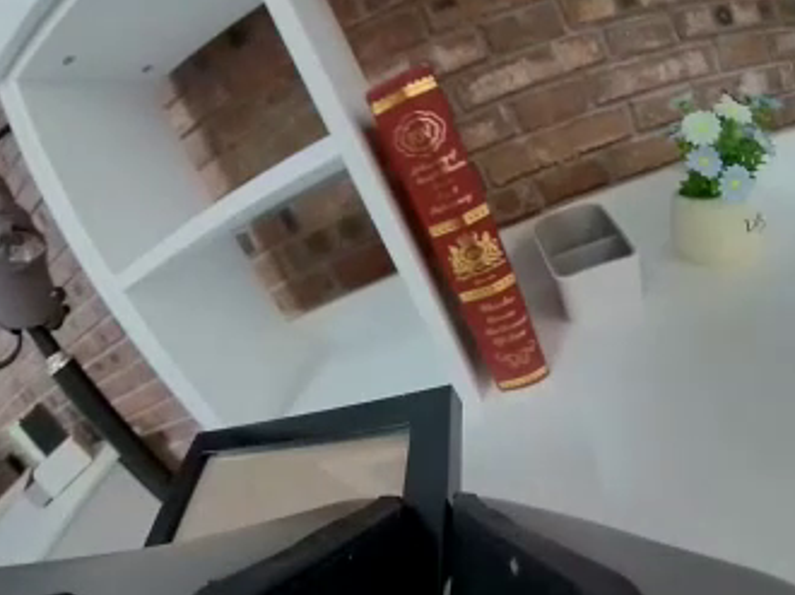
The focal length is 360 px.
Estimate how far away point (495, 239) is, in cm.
26.5
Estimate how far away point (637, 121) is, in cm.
46.5
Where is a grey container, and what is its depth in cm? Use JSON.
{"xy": [589, 249], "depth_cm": 37.9}
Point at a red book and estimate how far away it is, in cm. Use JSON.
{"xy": [422, 152], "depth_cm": 23.4}
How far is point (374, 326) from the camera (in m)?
0.545
